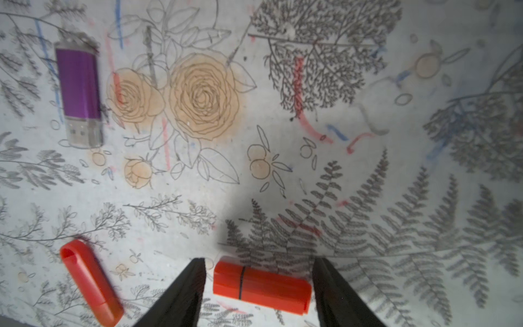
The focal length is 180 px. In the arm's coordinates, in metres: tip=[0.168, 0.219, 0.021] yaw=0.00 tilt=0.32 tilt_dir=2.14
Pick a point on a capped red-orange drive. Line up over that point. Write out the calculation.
Capped red-orange drive: at (262, 286)
Where the gripper would land: (263, 253)
Offset right in the image ≈ 0.000 m
Offset up in the image ≈ -0.015 m
Image right, in the arm's axes = (cos(yaw), sin(yaw)) = (cos(0.00), sin(0.00)) = (1.000, 0.000)
Image up, in the arm's axes = (-sin(yaw), cos(yaw)) = (0.000, 1.000)
Move = offset right · image right + offset up · image up = 0.000 · (1.000, 0.000) + (-0.015) · (0.000, 1.000) = (0.000, -0.015) m
Target = tip + move = (0.168, 0.219) + (0.000, -0.015) = (0.168, 0.204) m
Length of the move = √(0.000² + (-0.015)²) = 0.015 m
Lined up to begin with (within 0.02 m)? 0.015 < 0.02, so yes
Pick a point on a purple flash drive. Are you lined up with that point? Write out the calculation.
Purple flash drive: at (79, 90)
Where the gripper would land: (263, 253)
Offset right in the image ≈ -0.095 m
Offset up in the image ≈ 0.084 m
Image right, in the arm's axes = (cos(yaw), sin(yaw)) = (cos(0.00), sin(0.00)) = (1.000, 0.000)
Image up, in the arm's axes = (-sin(yaw), cos(yaw)) = (0.000, 1.000)
Move = offset right · image right + offset up · image up = -0.095 · (1.000, 0.000) + 0.084 · (0.000, 1.000) = (-0.095, 0.084) m
Target = tip + move = (0.168, 0.219) + (-0.095, 0.084) = (0.073, 0.303) m
Length of the move = √((-0.095)² + 0.084²) = 0.127 m
Lined up (within 0.02 m)? 0.127 ≥ 0.02, so no
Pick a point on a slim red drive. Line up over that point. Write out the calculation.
Slim red drive: at (90, 283)
Where the gripper would land: (263, 253)
Offset right in the image ≈ -0.116 m
Offset up in the image ≈ -0.030 m
Image right, in the arm's axes = (cos(yaw), sin(yaw)) = (cos(0.00), sin(0.00)) = (1.000, 0.000)
Image up, in the arm's axes = (-sin(yaw), cos(yaw)) = (0.000, 1.000)
Move = offset right · image right + offset up · image up = -0.116 · (1.000, 0.000) + (-0.030) · (0.000, 1.000) = (-0.116, -0.030) m
Target = tip + move = (0.168, 0.219) + (-0.116, -0.030) = (0.052, 0.189) m
Length of the move = √((-0.116)² + (-0.030)²) = 0.120 m
Lined up to begin with (within 0.02 m)? 0.120 ≥ 0.02, so no
